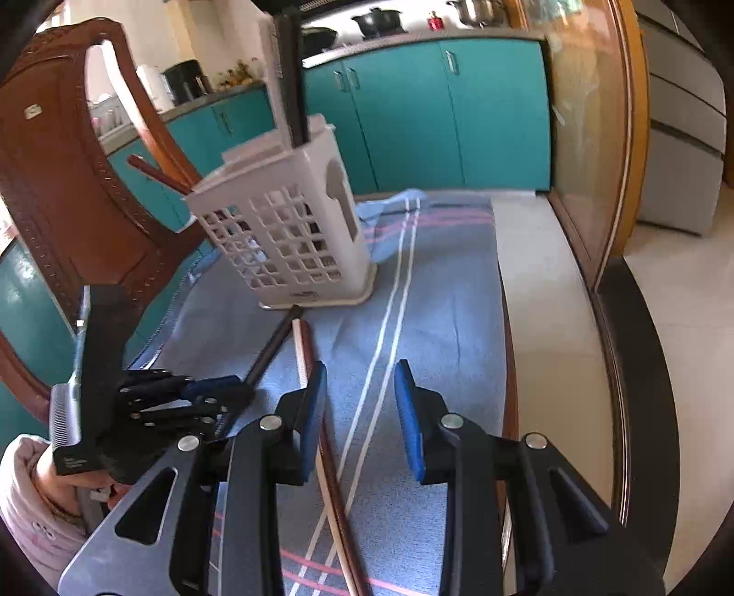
Question: In this picture, how far from the camera is the point at (x=533, y=104)?
Answer: The point at (x=533, y=104) lies at roughly 78 cm from the camera.

Question: I'd like the distance from the camera to the point at (x=445, y=137).
Answer: The point at (x=445, y=137) appears at a camera distance of 103 cm.

Question: Does the point at (x=442, y=496) lie farther from the camera than the point at (x=411, y=118)? (Y/N)
Answer: N.

